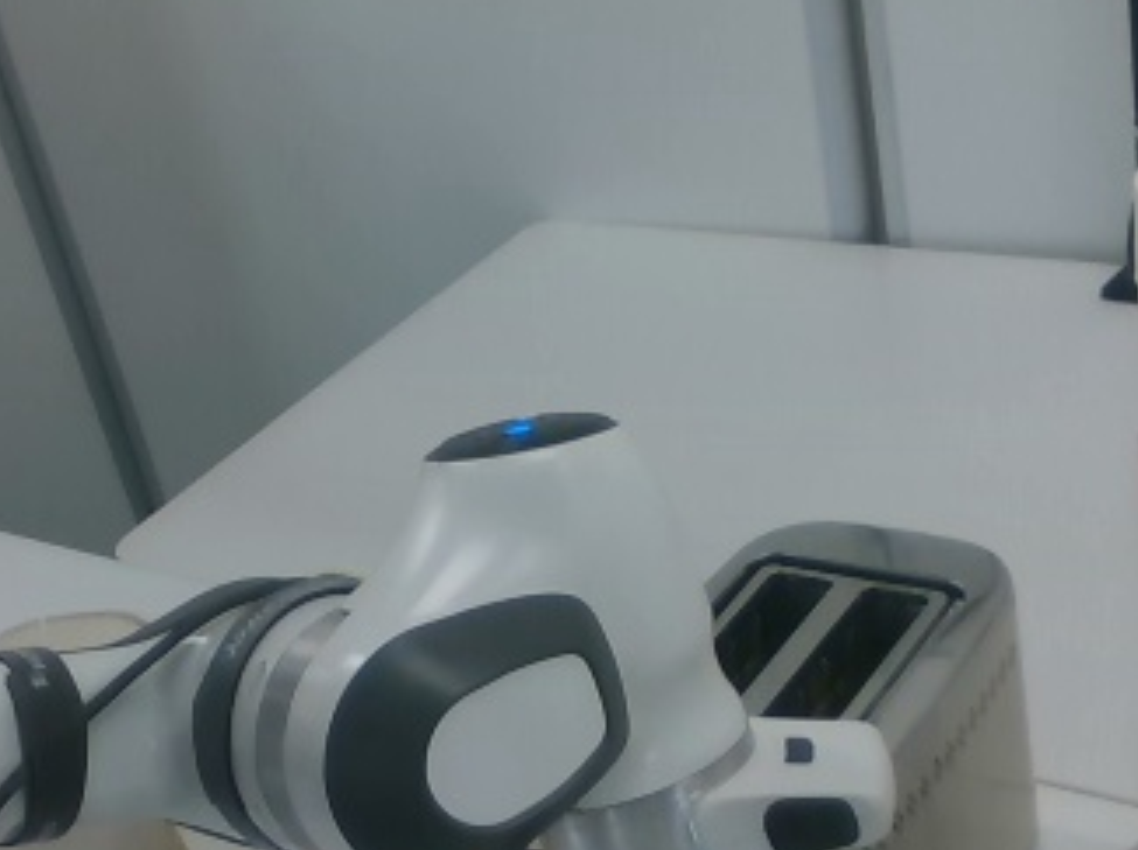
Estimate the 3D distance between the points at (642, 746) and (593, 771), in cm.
3.3
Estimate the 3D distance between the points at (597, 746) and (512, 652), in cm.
4.6
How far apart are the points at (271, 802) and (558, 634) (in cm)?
11.0
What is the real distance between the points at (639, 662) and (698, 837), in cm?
6.9
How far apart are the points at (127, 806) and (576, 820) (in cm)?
15.8
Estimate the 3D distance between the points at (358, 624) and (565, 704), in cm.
7.2
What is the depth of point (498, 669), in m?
0.674
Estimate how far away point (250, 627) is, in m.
0.736
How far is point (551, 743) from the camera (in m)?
0.686
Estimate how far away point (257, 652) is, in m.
0.719
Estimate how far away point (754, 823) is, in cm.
74.4
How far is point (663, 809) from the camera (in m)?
0.739
